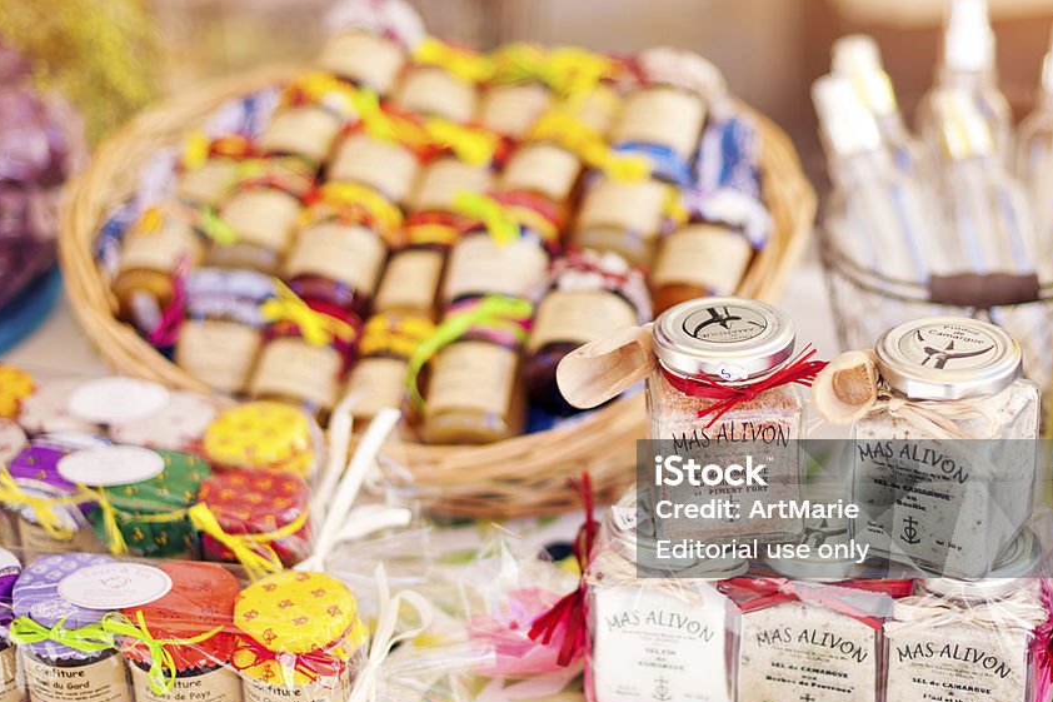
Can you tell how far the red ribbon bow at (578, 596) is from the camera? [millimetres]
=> 778 millimetres
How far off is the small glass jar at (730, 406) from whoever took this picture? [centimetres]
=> 72.1 centimetres
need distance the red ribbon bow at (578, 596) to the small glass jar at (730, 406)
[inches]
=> 4.3 inches
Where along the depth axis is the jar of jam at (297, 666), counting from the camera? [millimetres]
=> 740 millimetres
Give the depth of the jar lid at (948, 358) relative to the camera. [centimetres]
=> 70.3 centimetres
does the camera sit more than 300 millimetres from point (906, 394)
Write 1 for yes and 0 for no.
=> 1
